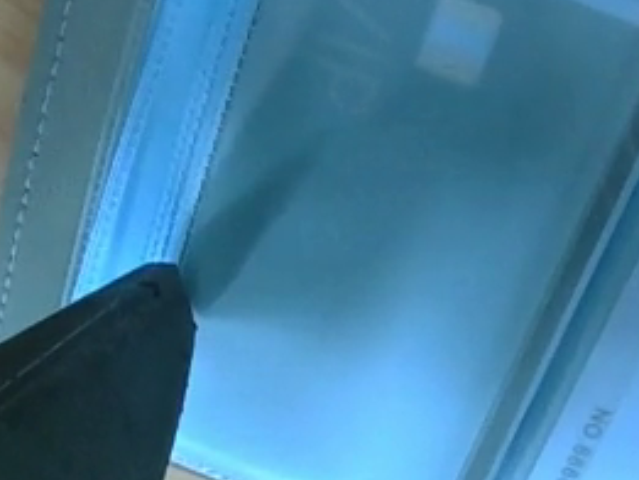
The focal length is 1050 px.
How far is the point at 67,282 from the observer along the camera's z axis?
0.166 m

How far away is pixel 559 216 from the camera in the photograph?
0.462ft

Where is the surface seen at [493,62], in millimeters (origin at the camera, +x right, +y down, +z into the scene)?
(23, -23, 133)

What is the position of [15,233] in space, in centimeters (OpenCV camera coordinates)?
(-4.4, -0.1, 16.6)

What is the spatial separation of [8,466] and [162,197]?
60 mm

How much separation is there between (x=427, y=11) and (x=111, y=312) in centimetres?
5.3

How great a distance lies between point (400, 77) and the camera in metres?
0.137

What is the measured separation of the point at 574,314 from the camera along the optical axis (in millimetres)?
147

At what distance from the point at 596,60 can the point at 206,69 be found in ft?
0.172

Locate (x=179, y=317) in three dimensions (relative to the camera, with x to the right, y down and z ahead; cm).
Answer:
(-1.8, 1.0, 15.1)

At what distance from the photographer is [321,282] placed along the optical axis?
15.2cm

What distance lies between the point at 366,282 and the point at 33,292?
0.053 meters

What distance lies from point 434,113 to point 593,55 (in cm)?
2.2

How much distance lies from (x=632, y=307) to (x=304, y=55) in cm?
5.8

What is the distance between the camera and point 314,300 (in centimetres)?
15.3

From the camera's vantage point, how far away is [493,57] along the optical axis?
0.436 feet

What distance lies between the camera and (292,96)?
0.464 ft

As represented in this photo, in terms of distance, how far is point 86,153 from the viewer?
15.8cm
